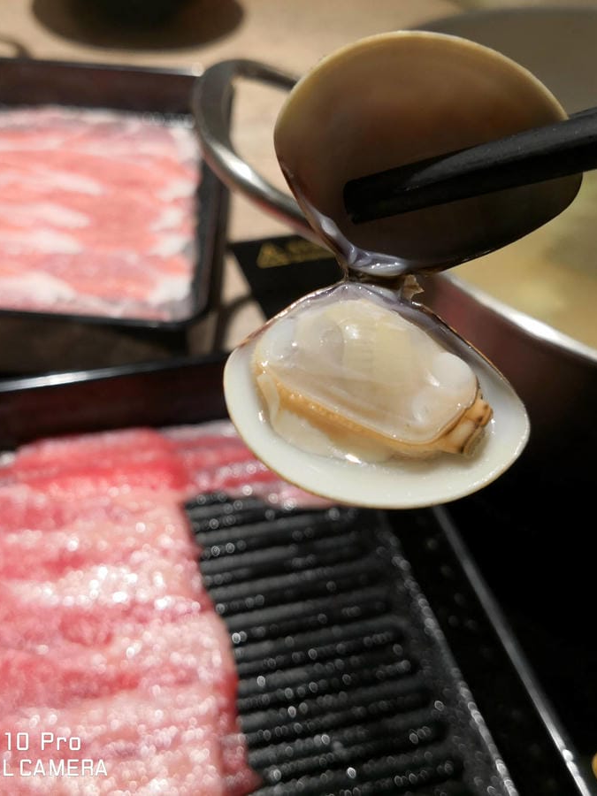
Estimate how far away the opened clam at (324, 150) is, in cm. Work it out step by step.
Edges: (386, 32), (386, 510)
Actual size ≈ 7.4 cm
Size in the image = 510 − 32 = 478 px
Focal length ≈ 830 px
Depth = focal length × actual size ÷ size in the image = 830 × 7.4 ÷ 478 = 12.8 cm
